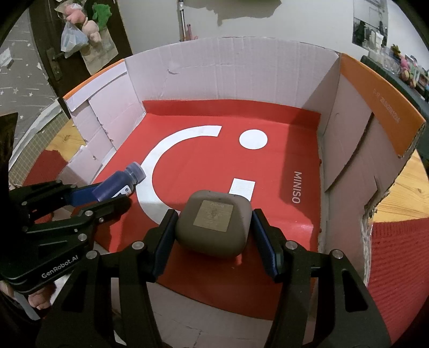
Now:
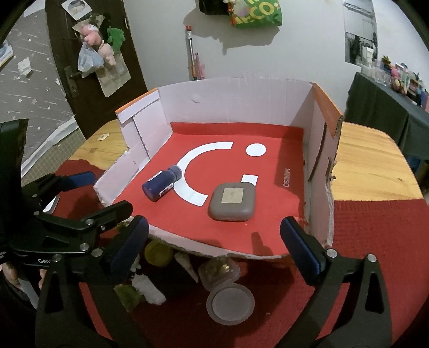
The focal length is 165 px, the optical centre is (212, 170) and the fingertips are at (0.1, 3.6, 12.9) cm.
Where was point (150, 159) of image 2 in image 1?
[116, 150]
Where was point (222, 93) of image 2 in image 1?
[206, 59]
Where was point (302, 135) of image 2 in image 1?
[318, 122]
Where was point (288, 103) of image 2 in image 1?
[301, 76]
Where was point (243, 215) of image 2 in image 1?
[227, 254]
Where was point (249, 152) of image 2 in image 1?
[243, 143]
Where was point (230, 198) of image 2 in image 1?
[210, 219]
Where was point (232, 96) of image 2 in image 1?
[221, 64]
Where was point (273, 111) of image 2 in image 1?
[280, 86]
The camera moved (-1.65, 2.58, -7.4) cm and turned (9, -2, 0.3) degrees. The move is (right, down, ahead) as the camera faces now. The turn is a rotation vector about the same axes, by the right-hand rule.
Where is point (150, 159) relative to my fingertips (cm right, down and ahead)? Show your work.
In image 1: (116, 150)
Lens distortion: too large to triangulate
Estimated depth ≈ 29.4 cm
Right of the camera ≈ -11.7 cm
Down from the camera ≈ -2.1 cm
Offset = (right, down, depth) - fingertips = (-11.7, -2.1, 29.4) - (0.1, 3.6, 12.9) = (-11.8, -5.7, 16.5) cm
Is that point where the fingertips would close? no
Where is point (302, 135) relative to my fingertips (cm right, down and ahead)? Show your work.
In image 1: (318, 122)
Lens distortion: too large to triangulate
Estimated depth ≈ 23.7 cm
Right of the camera ≈ 14.6 cm
Down from the camera ≈ -5.8 cm
Offset = (right, down, depth) - fingertips = (14.6, -5.8, 23.7) - (0.1, 3.6, 12.9) = (14.5, -9.4, 10.8) cm
Is that point where the fingertips would close? no
